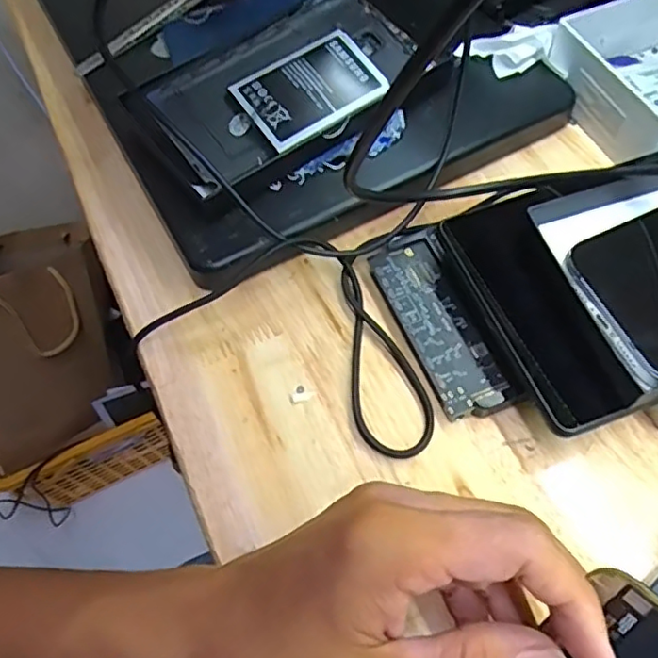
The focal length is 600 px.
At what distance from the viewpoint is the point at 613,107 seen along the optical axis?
347 mm

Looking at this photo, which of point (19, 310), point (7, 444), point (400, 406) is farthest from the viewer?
point (7, 444)

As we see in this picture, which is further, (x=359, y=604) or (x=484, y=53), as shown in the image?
(x=484, y=53)

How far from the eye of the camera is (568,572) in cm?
17.7

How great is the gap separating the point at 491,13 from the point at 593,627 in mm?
385

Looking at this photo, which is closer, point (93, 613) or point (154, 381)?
point (93, 613)

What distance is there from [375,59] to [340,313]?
0.517ft

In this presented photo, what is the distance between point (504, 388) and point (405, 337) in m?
0.055

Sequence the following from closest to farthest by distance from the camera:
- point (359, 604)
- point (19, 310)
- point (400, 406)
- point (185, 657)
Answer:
point (359, 604) < point (185, 657) < point (400, 406) < point (19, 310)

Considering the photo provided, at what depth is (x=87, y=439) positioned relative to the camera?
86.3 centimetres

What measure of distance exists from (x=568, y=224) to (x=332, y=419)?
0.150 m

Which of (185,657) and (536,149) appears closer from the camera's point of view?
(185,657)

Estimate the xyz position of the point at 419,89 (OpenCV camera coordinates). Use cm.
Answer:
(5.4, -14.2, 35.7)

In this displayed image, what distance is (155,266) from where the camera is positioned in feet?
1.128

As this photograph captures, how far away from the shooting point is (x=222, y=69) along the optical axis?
1.126 ft

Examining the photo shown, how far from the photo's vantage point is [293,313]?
320 millimetres

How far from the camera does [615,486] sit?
26.6cm

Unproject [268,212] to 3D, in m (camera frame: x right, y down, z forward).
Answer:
(-0.033, -0.064, 0.330)

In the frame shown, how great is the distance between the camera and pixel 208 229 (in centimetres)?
31.9

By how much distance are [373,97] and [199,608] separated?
10.79 inches

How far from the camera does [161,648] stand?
0.660 ft

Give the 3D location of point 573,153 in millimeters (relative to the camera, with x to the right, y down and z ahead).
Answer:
(153, -110, 378)

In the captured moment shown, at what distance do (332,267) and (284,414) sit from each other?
89 mm
